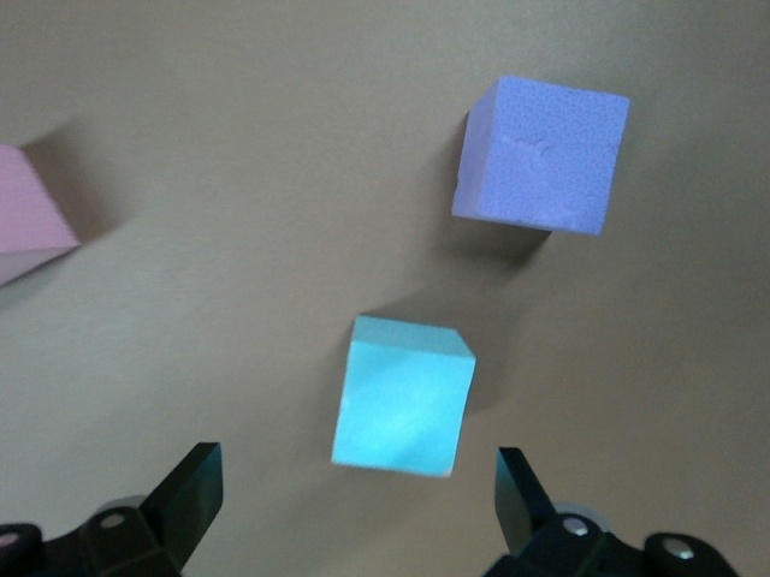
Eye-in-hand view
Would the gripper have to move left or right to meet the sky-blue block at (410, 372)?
right
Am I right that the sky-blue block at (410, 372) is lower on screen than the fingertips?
no
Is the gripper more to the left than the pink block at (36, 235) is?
no
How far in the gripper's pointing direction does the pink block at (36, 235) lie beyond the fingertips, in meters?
0.073 meters
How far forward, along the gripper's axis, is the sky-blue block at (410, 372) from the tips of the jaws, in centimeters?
5.2 centimeters
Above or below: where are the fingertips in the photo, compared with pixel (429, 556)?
above
